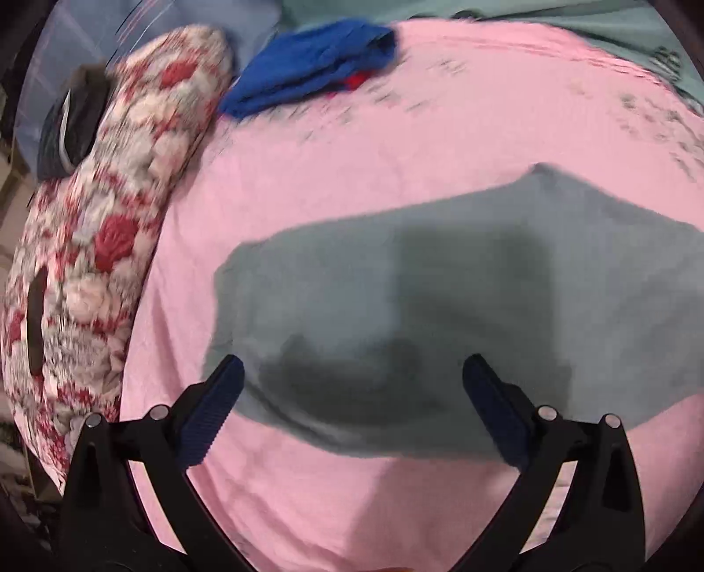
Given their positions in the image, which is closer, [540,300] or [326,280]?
[540,300]

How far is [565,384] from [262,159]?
1.067 feet

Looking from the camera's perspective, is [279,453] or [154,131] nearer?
[279,453]

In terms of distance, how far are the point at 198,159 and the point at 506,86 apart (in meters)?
0.42

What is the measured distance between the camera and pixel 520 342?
0.13 m

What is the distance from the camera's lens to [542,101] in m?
0.19

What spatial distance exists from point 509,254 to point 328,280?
0.377 feet

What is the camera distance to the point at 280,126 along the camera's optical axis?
27.9 cm

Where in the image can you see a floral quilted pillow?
(110, 229)

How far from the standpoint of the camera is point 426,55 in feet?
0.88

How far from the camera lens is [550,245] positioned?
0.14m

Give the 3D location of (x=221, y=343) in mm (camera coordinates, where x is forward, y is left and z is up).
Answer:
(159, 85, -42)

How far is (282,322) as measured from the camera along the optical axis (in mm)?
164

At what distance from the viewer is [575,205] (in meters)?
0.14

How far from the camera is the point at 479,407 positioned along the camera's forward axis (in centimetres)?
9.0

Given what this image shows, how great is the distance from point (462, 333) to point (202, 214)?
27.2cm

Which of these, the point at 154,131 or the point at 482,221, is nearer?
the point at 482,221

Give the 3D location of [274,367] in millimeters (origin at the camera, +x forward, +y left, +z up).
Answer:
(153, 47, -53)
